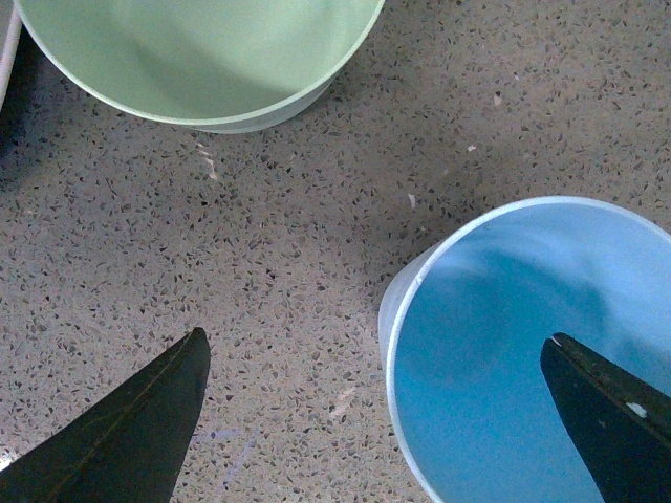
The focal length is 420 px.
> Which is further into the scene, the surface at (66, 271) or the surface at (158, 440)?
surface at (66, 271)
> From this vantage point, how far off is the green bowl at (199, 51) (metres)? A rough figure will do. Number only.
0.17
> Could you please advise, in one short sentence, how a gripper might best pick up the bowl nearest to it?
Lower one finger inside the bowl and keep the other outside, then gently pinch the rim.
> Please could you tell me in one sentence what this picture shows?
The picture looks down past two dark gripper fingers at a blue bowl and a pale green bowl, both partly cut off by the frame, on a speckled grey surface.
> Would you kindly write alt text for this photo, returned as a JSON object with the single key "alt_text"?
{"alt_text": "Two dark gripper fingers above a blue bowl and a pale green bowl on a speckled grey surface"}
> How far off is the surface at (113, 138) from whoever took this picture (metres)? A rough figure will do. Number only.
0.17
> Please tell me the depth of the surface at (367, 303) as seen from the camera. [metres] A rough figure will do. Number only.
0.17
